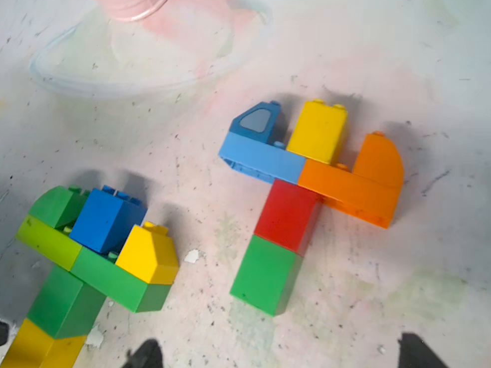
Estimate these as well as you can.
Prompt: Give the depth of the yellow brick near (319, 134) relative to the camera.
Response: ~24.1 cm

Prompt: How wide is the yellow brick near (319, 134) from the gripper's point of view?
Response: ~3.6 cm

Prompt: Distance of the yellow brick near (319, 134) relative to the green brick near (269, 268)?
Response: ~9.2 cm

